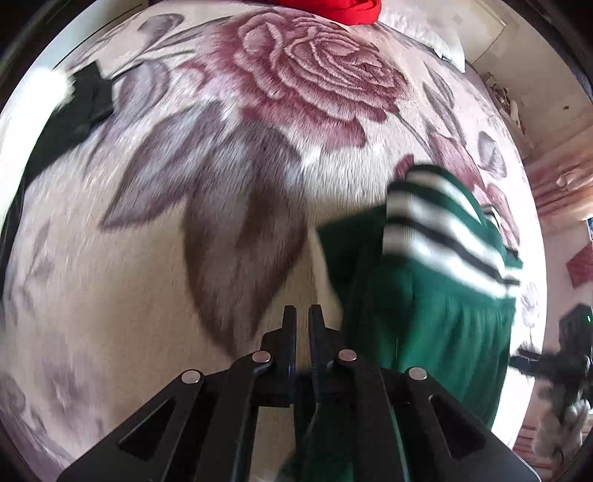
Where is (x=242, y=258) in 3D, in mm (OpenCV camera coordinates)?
(-45, 6, 185)

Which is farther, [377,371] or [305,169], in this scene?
[305,169]

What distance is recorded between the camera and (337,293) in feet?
0.636

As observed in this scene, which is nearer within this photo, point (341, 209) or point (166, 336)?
point (166, 336)

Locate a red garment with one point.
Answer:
[334, 9]

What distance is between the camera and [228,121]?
0.702 feet

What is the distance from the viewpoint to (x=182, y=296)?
165mm

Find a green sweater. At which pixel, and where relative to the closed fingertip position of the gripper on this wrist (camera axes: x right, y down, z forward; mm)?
(437, 326), offset (85, 11, -15)

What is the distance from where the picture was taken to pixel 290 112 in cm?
23.7

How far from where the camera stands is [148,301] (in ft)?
0.513

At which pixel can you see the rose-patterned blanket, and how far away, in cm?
(229, 185), 19.6 cm

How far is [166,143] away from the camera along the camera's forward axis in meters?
0.191

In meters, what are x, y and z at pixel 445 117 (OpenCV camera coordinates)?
(0.316, -0.286, 0.350)

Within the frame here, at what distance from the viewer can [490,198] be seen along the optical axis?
0.329m

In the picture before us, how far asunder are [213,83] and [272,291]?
271 mm

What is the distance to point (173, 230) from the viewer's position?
6.90 inches

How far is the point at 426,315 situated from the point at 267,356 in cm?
9.0

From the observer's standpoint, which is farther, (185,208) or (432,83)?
(432,83)

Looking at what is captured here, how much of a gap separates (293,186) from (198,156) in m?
0.099

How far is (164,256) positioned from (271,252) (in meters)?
0.091
